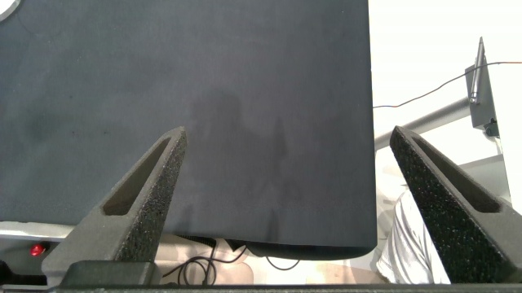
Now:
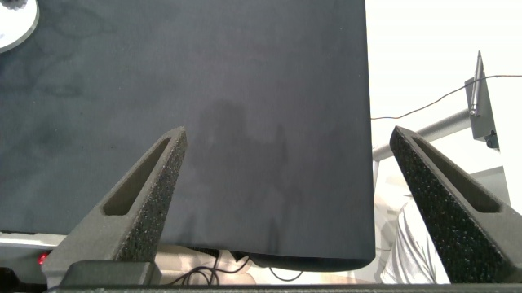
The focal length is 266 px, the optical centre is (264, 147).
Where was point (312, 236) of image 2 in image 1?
[313, 224]
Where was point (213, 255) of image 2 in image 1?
[210, 246]
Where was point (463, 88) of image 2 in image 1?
[463, 76]
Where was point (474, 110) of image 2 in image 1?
[474, 98]
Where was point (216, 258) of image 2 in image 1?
[213, 248]
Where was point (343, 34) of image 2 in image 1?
[345, 17]
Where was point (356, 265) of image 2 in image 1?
[353, 254]
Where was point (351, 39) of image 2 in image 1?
[352, 23]
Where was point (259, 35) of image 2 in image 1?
[258, 17]
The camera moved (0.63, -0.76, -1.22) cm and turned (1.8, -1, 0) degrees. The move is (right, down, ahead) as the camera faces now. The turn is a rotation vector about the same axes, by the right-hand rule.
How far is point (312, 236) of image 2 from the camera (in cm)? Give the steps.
In image 1: (313, 224)
Lens distortion: small
Corrected for the turn = (313, 224) rotated by (-1.8, 1, 0) degrees = (318, 233)
Disparity in x = 318 − 312 = 6 px, too small to triangulate
Depth ≈ 35.5 cm
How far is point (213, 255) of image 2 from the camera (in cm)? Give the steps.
In image 1: (210, 246)
Lens distortion: small
Corrected for the turn = (210, 246) rotated by (-1.8, 1, 0) degrees = (214, 255)
Disparity in x = 214 − 213 = 1 px, too small to triangulate
Depth ≈ 102.4 cm
